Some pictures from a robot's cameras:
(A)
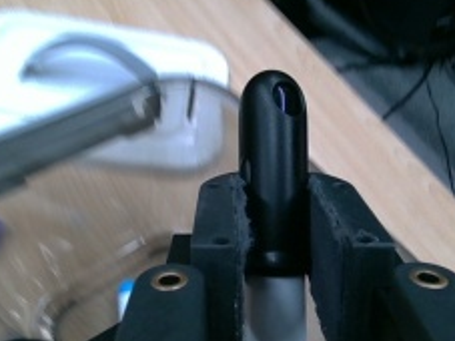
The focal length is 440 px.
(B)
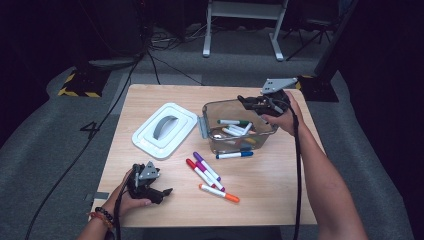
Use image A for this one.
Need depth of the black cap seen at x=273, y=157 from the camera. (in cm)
approx. 11cm
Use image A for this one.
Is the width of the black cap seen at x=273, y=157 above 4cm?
no
